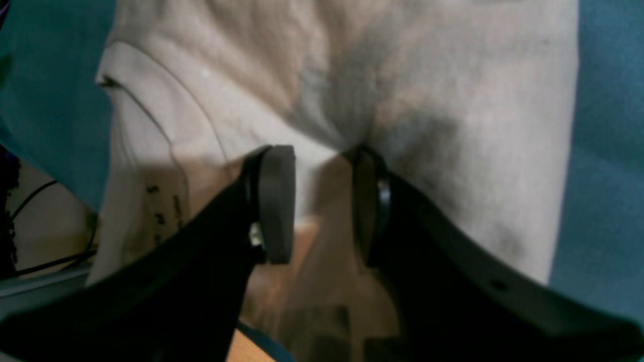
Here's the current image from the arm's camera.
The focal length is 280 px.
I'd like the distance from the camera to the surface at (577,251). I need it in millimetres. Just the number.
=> 105
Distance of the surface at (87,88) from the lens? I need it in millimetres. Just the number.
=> 226
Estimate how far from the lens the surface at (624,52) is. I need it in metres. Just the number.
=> 0.096
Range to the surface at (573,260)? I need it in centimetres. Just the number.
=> 10.6
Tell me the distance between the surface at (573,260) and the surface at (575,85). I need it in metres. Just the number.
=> 0.067
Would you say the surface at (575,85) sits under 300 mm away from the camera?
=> Yes
